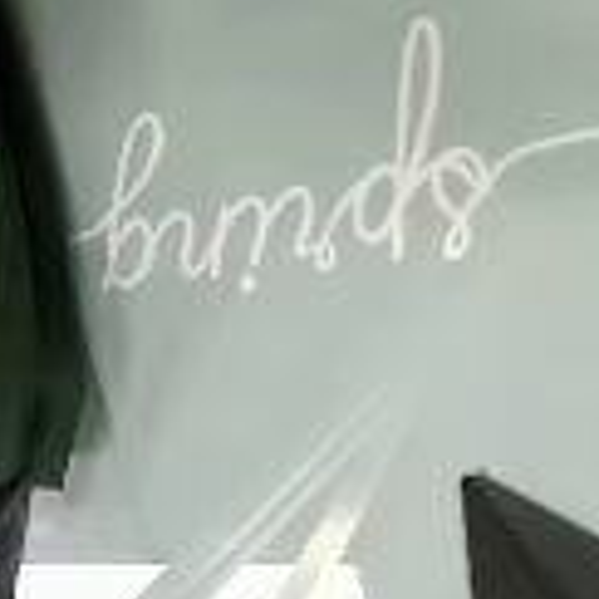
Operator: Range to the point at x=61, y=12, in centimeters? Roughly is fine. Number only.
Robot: 25
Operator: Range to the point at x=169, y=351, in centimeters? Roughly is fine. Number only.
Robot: 27
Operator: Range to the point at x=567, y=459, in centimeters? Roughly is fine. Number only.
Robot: 24
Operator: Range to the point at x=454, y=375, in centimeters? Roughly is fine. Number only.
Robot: 24
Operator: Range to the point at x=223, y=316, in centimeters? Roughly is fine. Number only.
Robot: 26
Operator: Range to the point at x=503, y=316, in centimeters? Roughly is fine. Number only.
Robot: 23
